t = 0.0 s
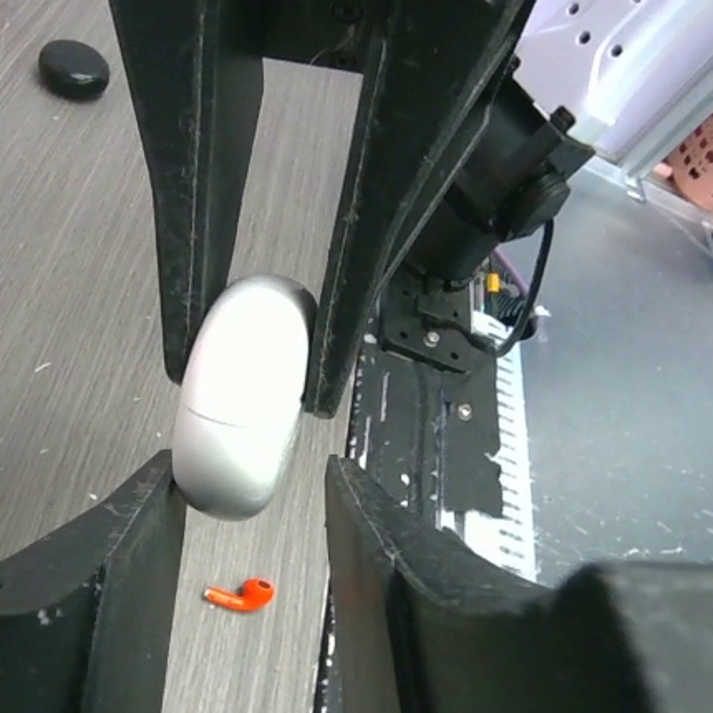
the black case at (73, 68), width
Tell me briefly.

Close to 1.9 inches.

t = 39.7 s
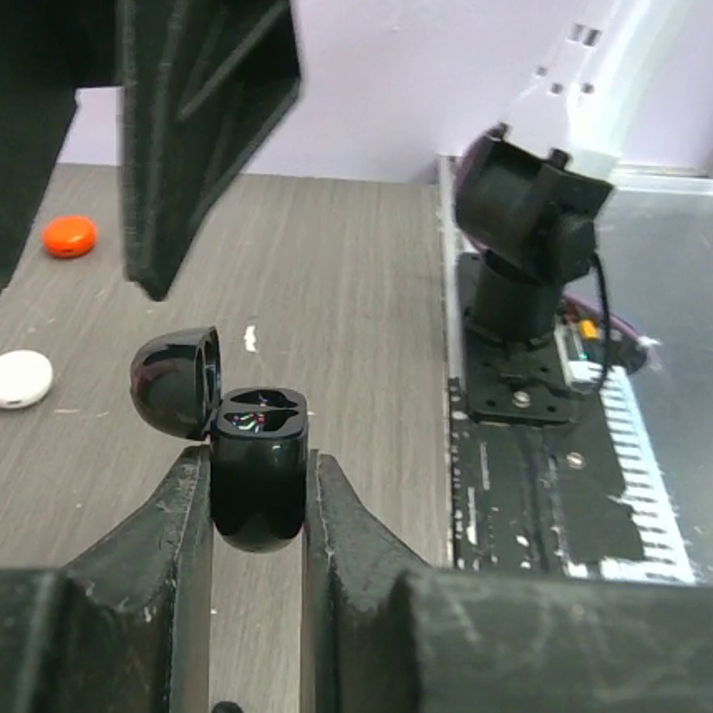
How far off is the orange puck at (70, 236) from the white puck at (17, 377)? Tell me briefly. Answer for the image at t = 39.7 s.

Approximately 7.4 inches.

